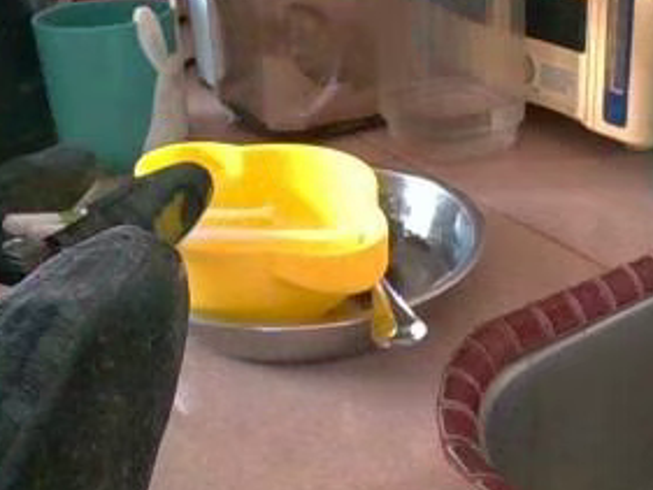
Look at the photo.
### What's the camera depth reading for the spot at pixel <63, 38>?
525 millimetres

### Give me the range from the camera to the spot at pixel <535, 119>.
600 millimetres

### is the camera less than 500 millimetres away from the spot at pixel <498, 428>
yep

